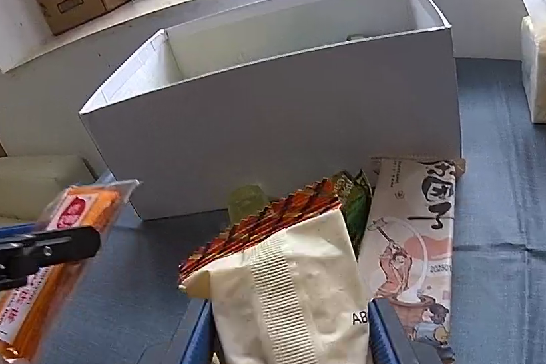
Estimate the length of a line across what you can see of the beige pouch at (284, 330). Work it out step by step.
True span ≈ 4.2 cm
Opposite edges: (219, 345), (366, 312)
Span in pixels = sqrt((366 - 219)^2 + (345 - 312)^2) = 151 px
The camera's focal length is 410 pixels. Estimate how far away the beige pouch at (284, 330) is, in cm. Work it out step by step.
Distance from the camera = focal length * true span / span in pixels = 410 * 4.2 / 151 = 11.4 cm
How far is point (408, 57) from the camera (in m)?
0.24
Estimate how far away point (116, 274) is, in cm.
32.6
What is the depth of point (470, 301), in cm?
22.2
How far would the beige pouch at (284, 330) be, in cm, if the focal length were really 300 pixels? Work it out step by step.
Distance from the camera = focal length * true span / span in pixels = 300 * 4.2 / 151 = 8.3 cm
